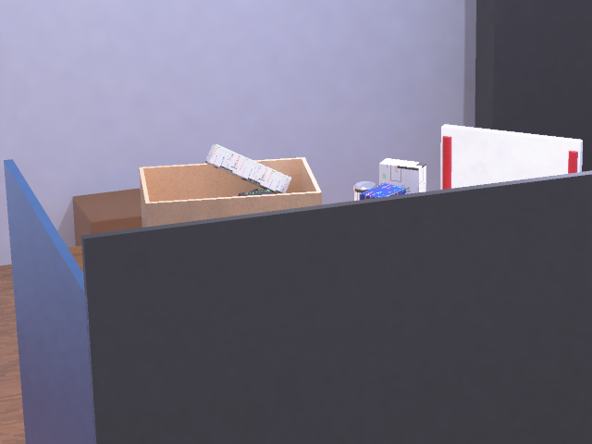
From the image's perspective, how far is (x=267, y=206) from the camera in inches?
152.76

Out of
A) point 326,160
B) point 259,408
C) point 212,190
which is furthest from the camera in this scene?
point 326,160

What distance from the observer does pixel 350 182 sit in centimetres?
699.2

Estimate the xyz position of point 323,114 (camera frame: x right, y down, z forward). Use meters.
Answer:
(0.104, -0.411, 6.865)

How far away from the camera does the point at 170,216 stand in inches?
151.88

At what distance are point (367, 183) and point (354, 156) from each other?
291.7 centimetres

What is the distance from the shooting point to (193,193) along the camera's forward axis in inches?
161.92

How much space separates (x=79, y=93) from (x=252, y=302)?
3.353 m

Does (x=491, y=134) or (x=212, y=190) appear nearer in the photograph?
(x=212, y=190)

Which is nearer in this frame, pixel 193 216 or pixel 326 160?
pixel 193 216

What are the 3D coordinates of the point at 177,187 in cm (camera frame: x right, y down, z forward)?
(-27.1, -7.9, 410.2)

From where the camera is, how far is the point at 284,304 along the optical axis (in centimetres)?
332.6

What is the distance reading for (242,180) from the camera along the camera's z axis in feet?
13.512

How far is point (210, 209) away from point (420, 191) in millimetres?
485

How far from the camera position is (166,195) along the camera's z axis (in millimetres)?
4105

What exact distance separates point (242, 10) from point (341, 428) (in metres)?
3.404

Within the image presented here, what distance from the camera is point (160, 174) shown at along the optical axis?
13.408 ft
